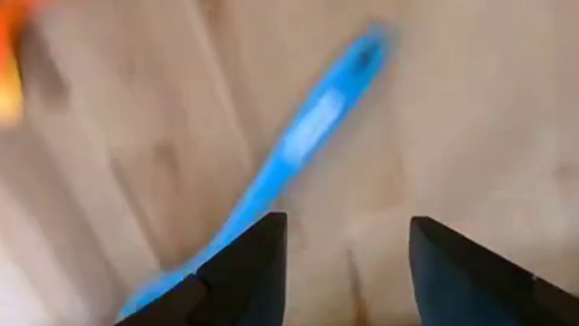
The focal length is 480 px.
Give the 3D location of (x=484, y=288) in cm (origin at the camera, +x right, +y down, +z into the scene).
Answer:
(2.9, 1.9, 7.0)

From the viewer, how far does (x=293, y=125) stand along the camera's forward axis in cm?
26.4

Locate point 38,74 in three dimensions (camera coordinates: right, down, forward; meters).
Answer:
(-0.140, -0.050, 0.269)

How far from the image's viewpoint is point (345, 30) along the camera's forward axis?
0.246 meters

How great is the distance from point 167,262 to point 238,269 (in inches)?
10.30

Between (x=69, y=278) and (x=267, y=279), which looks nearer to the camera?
(x=267, y=279)

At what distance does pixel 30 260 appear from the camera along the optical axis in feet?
1.088

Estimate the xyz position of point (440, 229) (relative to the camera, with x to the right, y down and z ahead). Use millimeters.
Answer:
(31, 14, 95)

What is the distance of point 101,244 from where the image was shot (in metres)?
0.321

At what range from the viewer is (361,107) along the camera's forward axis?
0.264 meters

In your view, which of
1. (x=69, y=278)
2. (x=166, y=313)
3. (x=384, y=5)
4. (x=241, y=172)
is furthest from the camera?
(x=69, y=278)

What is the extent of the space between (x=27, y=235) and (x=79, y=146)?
3.31 inches

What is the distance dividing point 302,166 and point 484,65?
0.379 feet

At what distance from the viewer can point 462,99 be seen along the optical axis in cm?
25.8

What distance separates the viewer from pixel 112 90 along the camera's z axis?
0.271 m

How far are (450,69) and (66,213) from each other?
252mm

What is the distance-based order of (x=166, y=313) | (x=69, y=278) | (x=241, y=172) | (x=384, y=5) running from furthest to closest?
(x=69, y=278)
(x=241, y=172)
(x=384, y=5)
(x=166, y=313)

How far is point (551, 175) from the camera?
0.904ft

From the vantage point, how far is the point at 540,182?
0.913 ft

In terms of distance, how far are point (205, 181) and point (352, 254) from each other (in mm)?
106

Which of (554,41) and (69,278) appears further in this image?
(69,278)

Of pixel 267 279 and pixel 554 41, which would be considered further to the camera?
pixel 554 41

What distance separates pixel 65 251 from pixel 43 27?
15.2cm
